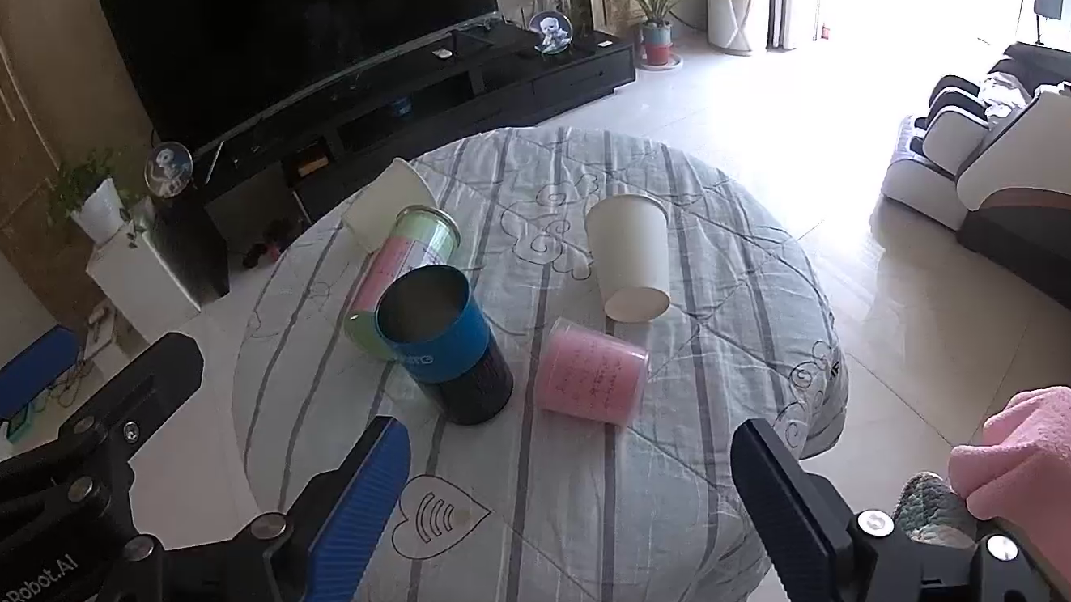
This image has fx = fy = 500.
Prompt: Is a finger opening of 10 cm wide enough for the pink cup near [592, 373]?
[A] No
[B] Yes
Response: B

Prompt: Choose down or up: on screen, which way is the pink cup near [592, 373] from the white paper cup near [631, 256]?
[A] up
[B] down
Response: B

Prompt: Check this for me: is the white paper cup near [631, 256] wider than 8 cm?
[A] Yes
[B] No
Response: B

